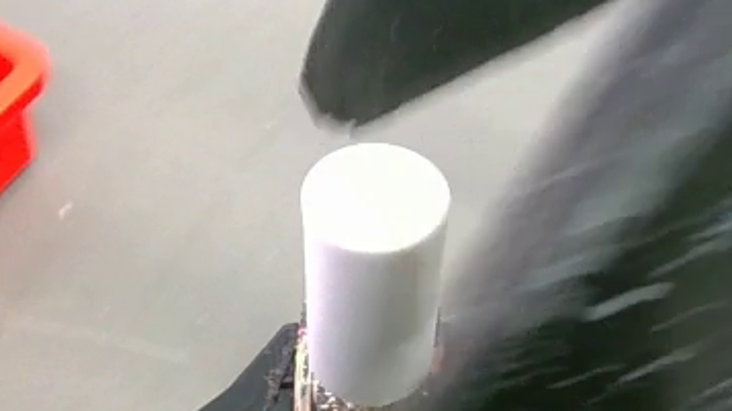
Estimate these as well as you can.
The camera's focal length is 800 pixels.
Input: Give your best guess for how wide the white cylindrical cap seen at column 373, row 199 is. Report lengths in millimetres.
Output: 14 millimetres
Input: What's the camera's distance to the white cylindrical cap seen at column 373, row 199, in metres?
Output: 0.081 metres
